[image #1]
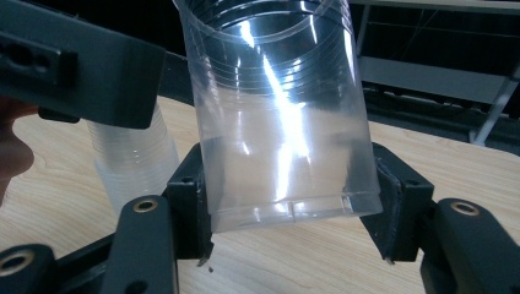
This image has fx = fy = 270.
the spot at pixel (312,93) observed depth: 69 mm.
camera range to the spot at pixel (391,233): 75 mm.
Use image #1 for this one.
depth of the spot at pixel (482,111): 1802 mm.
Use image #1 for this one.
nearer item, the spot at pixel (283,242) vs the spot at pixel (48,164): The spot at pixel (283,242).
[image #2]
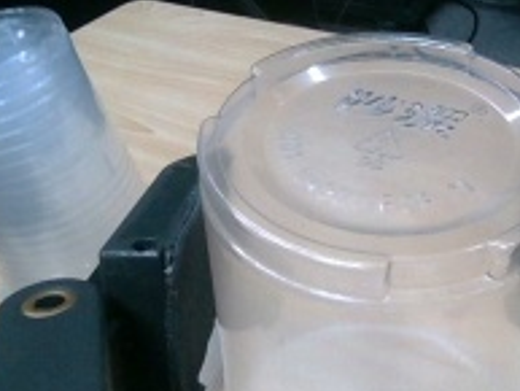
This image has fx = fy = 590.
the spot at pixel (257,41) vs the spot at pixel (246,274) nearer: The spot at pixel (246,274).
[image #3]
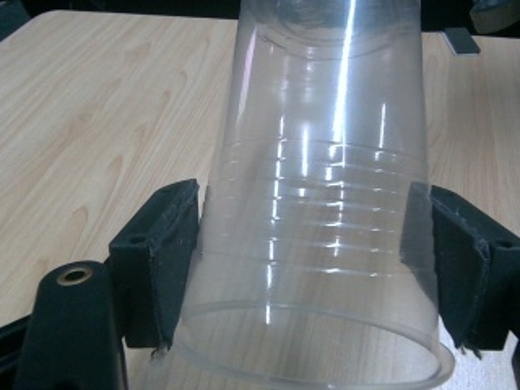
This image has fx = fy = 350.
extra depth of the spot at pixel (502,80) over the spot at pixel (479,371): 129 mm.
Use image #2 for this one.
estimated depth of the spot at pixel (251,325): 73 mm.
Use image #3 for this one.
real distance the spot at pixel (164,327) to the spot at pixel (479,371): 159 mm.
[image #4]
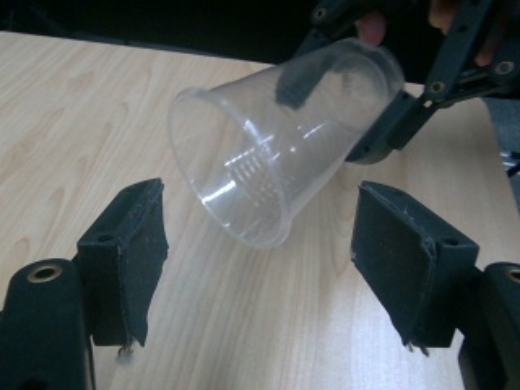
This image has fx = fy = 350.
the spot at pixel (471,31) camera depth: 144 mm.
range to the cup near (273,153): 113 mm.
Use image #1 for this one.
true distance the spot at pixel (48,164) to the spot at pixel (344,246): 403 mm.
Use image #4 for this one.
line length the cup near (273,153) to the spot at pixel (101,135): 256 mm.
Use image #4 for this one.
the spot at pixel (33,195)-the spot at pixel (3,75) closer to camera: The spot at pixel (33,195).
